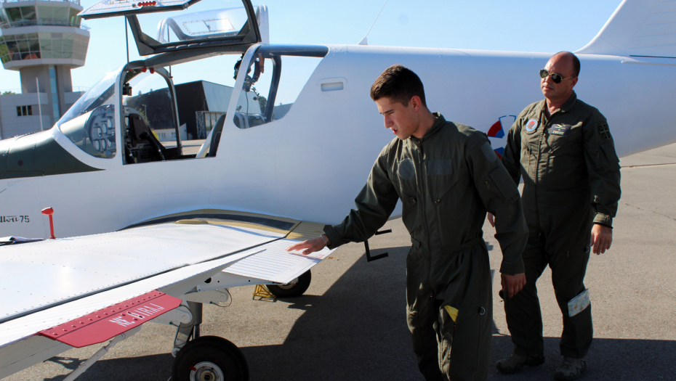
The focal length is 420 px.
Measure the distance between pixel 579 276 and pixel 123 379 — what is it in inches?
121

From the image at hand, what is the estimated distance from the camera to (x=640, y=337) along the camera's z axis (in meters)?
3.05

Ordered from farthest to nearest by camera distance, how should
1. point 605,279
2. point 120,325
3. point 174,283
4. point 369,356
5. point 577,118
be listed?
point 605,279, point 369,356, point 577,118, point 174,283, point 120,325

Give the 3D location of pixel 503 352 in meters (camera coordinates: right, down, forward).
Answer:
(1.17, 1.15, 2.98)

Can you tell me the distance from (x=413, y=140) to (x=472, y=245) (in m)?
0.53

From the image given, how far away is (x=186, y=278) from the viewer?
2.13m

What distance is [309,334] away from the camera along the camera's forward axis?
3.46 meters

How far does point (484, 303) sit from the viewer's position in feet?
5.94

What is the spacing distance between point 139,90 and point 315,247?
10.5ft

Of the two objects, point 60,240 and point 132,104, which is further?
point 132,104

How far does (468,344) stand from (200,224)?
2213mm

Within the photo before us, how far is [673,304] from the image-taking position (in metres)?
3.54

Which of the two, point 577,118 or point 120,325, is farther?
point 577,118

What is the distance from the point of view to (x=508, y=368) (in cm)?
270

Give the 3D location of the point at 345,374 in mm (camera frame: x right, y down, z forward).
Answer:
(51, 1236, 2824)

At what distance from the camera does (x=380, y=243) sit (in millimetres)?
6109

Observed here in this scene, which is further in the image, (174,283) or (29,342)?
(174,283)

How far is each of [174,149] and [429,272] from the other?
362 centimetres

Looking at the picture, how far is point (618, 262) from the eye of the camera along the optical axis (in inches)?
183

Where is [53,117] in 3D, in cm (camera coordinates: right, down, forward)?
(-3464, -894, 5138)

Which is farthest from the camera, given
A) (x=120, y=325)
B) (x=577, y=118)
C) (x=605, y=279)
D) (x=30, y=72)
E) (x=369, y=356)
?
(x=30, y=72)

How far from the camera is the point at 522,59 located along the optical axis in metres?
3.88

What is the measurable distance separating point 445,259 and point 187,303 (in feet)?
5.55
